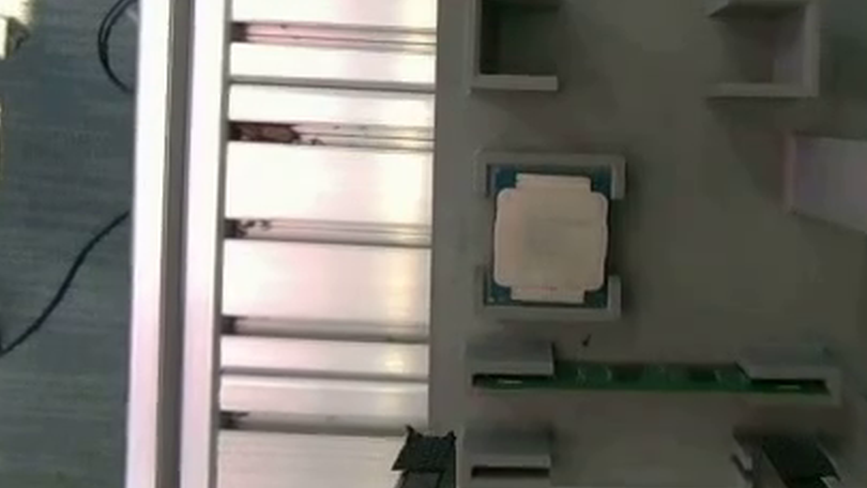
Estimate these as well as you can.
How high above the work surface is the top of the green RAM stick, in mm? About 31mm
